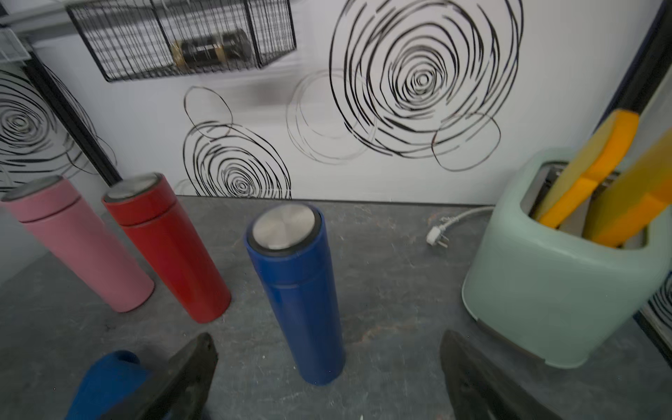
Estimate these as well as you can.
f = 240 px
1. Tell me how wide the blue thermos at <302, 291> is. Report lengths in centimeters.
5.7 cm
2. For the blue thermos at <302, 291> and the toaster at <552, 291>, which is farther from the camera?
the toaster
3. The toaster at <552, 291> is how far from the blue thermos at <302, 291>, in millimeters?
240 mm
